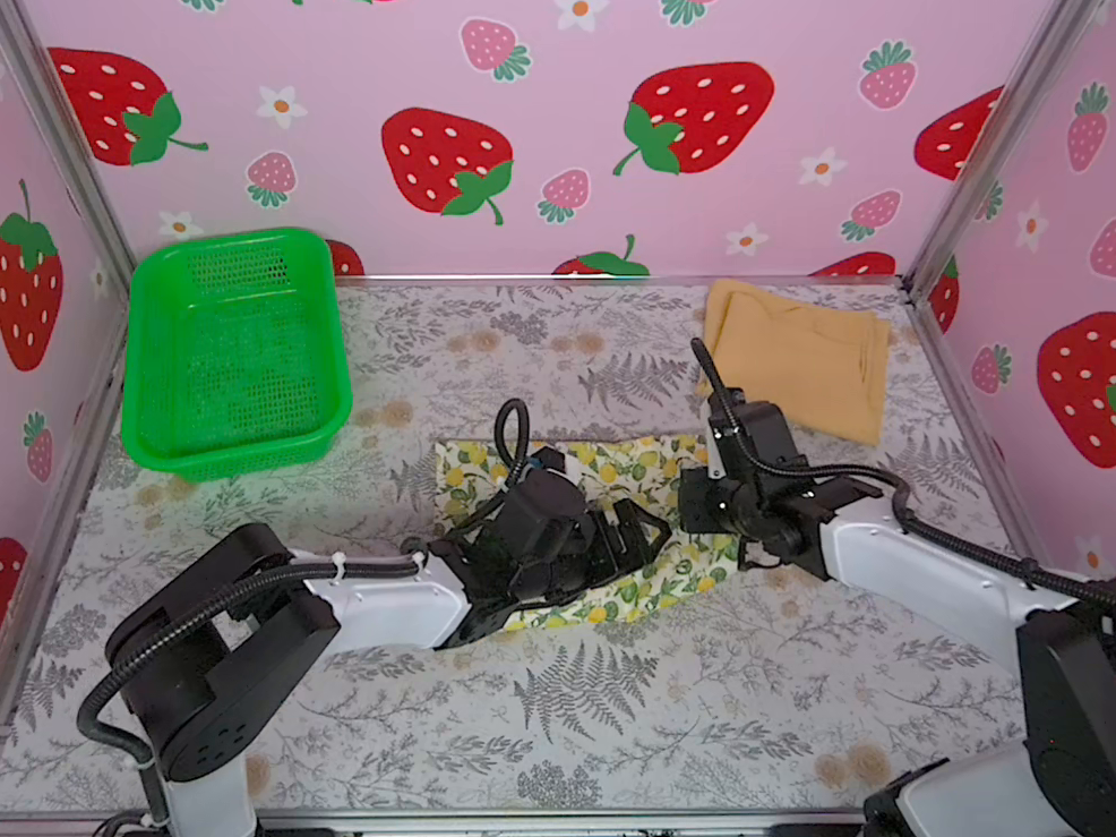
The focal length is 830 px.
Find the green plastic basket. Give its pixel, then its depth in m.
(235, 364), 1.138 m
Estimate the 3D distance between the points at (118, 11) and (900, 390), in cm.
109.3
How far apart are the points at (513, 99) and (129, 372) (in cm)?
58.8
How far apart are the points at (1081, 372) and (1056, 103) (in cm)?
32.6
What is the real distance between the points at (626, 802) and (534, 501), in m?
0.34
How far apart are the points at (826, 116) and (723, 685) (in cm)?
71.8
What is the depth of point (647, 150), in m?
1.11
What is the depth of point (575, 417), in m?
1.09
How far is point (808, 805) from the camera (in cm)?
79.4
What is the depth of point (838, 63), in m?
1.02
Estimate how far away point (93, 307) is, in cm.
118.0
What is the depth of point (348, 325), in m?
1.19
